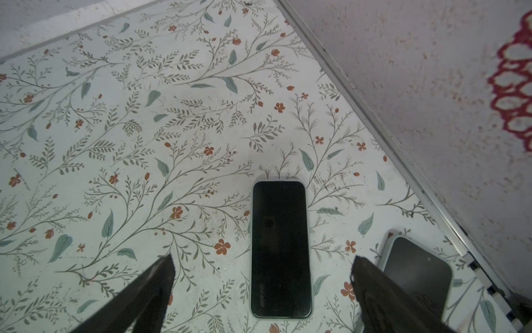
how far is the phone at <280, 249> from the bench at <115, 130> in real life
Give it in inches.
roughly 11.8 inches
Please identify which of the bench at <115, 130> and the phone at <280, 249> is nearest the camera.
It's the phone.
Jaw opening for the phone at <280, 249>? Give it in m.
I'd put it at 0.071 meters.
